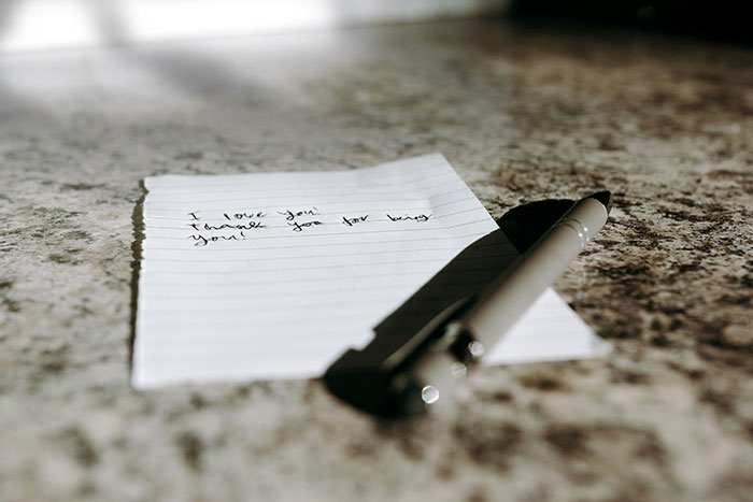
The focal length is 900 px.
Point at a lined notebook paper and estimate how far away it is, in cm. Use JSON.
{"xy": [307, 270], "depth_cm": 26.6}
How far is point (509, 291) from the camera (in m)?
0.238
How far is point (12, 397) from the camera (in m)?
0.221
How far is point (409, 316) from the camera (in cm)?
24.7
